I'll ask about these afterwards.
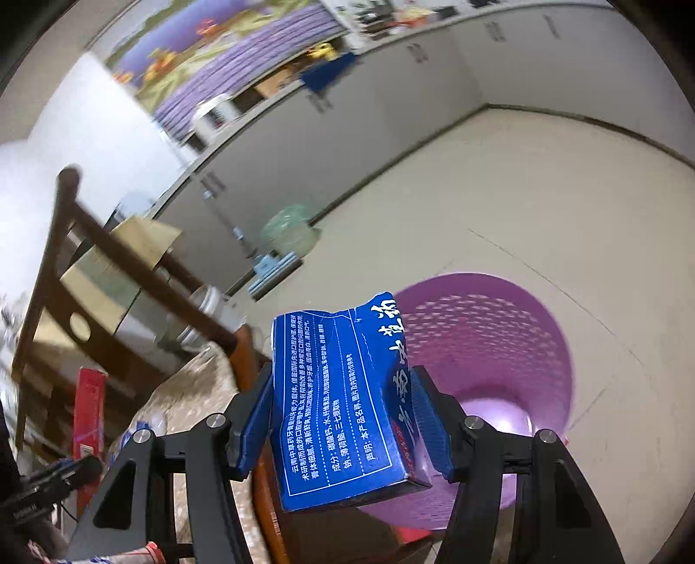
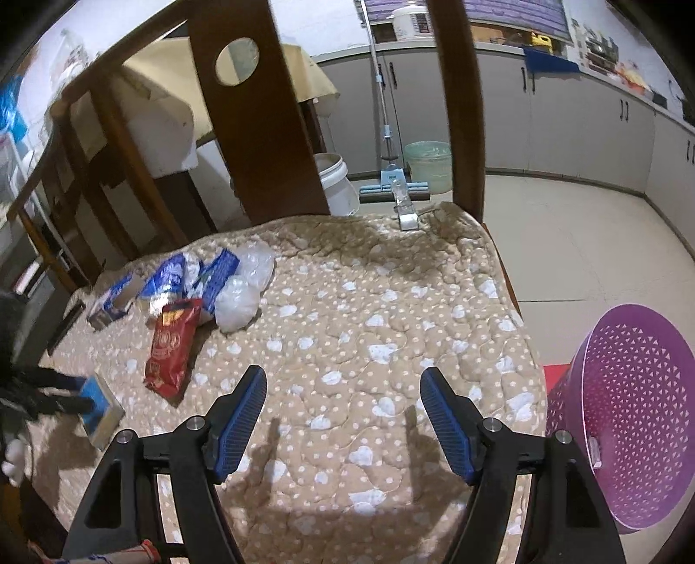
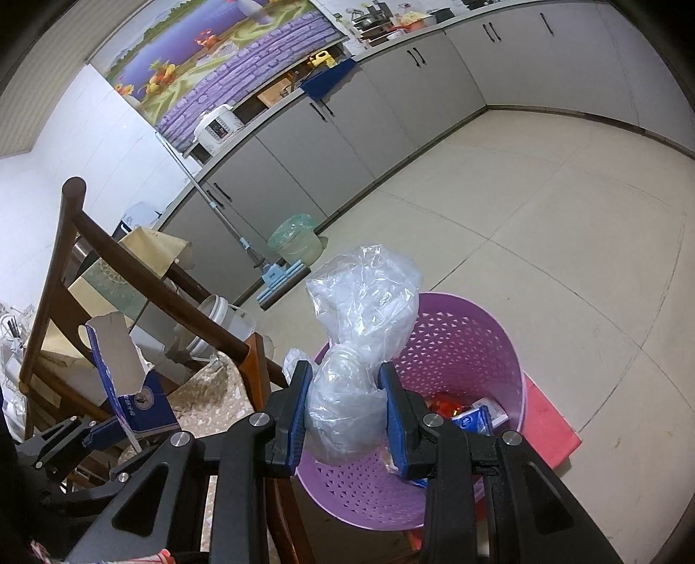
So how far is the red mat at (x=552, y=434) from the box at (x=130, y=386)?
464 mm.

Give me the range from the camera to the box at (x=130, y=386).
103 mm.

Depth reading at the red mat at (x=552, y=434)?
255 mm.

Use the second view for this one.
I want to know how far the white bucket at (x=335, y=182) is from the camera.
769 mm.

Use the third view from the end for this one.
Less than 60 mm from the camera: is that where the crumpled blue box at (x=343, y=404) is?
Nope.

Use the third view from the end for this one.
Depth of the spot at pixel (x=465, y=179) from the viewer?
1011 mm.

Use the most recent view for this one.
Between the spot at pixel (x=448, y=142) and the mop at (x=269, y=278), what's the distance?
1372 mm.

